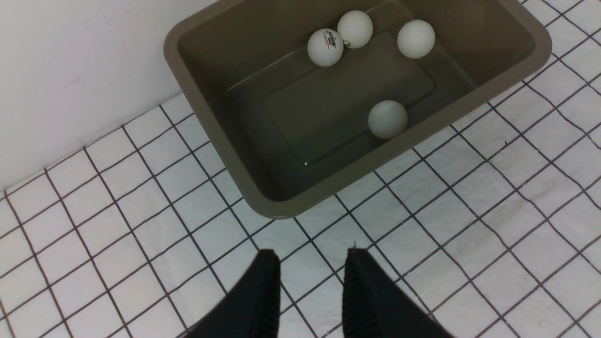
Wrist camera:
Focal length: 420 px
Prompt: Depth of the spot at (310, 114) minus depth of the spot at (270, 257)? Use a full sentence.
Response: The range offset of the spot at (310, 114) beyond the spot at (270, 257) is 36.1 centimetres.

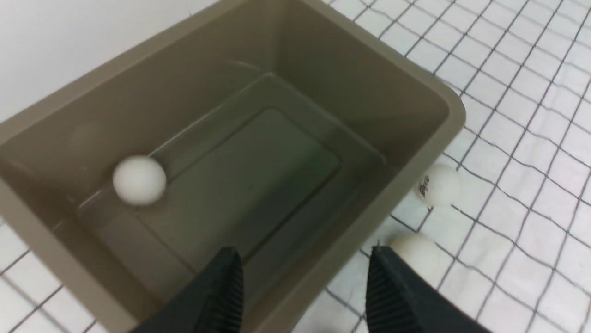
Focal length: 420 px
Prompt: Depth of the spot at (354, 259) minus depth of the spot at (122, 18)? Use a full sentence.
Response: The range offset of the spot at (354, 259) beyond the spot at (122, 18) is 6.5 centimetres.

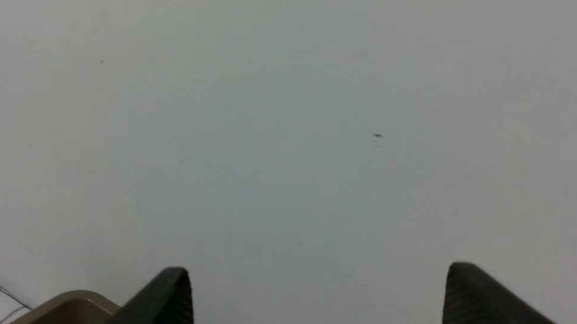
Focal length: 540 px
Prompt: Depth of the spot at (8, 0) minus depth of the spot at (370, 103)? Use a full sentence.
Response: The range offset of the spot at (8, 0) beyond the spot at (370, 103) is 15.0 centimetres.

